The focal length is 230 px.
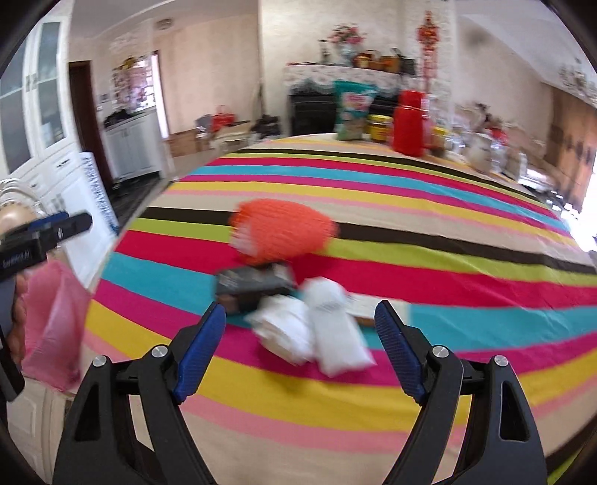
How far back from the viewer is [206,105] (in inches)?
126.54

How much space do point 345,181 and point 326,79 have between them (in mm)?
2089

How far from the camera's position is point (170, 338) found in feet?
0.709

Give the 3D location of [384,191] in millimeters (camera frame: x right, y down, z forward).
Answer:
(183, -120, 470)

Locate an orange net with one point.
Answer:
(284,231)

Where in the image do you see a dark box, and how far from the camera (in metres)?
(254,285), 0.228 metres

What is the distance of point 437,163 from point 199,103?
4033 mm

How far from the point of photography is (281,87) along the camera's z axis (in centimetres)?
216.7

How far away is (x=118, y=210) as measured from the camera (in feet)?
6.700

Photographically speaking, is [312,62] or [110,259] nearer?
[110,259]

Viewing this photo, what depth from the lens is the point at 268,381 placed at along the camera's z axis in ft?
0.614

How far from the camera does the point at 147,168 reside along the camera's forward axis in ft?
8.397

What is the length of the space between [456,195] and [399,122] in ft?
1.160

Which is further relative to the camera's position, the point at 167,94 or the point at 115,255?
the point at 167,94

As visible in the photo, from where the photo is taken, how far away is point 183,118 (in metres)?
3.286

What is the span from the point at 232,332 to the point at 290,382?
0.083 metres

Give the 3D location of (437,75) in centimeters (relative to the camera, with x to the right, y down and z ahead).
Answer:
(145.7, -180.5, 159.6)

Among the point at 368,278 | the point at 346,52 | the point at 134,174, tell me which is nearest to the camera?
the point at 368,278

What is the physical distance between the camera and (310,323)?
202 mm
